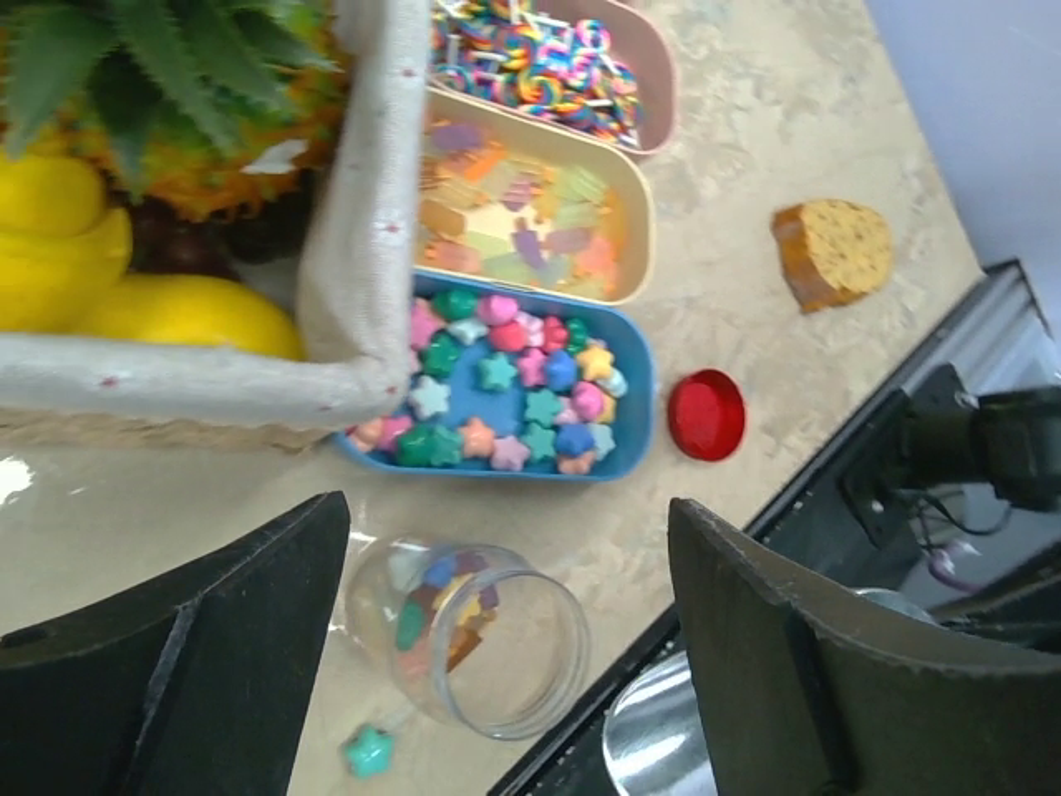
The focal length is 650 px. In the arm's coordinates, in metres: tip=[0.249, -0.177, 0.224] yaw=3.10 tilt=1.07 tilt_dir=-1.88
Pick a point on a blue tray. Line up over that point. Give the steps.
Blue tray: pixel (639, 435)
Spot straight below the gripper: (336, 510)
Error right in the picture: about 0.168 m
Error up in the picture: about 0.046 m
Picture right, in the arm's axes = (cos(yaw), sin(yaw)) = (cos(3.10), sin(3.10)) = (-0.999, 0.042)
Picture up, in the arm's axes = (-sin(yaw), cos(yaw)) = (-0.042, -0.999)
Move = error right * picture right + error up * picture up = 0.168 * (-0.999, 0.042) + 0.046 * (-0.042, -0.999) = (-0.170, -0.039) m
Goal = tip + move = (0.249, -0.177) + (-0.170, -0.039) = (0.079, -0.216) m
Distance to move = sqrt((-0.170)^2 + (-0.039)^2) = 0.174 m
Lined up before the move (within 0.02 m)? 0.174 >= 0.02, so no
